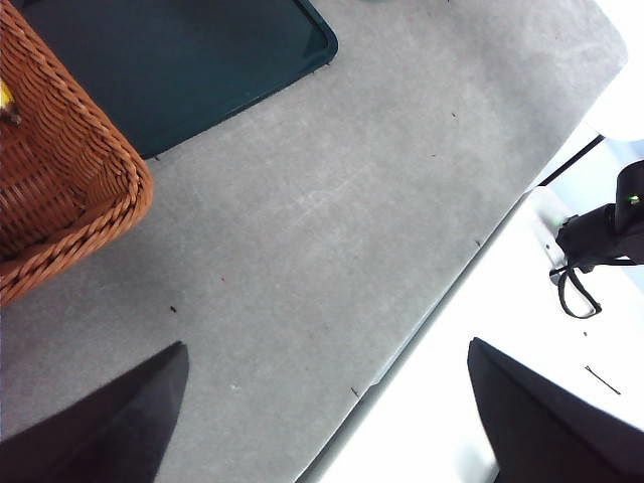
tool tip to the wicker basket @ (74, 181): 27 cm
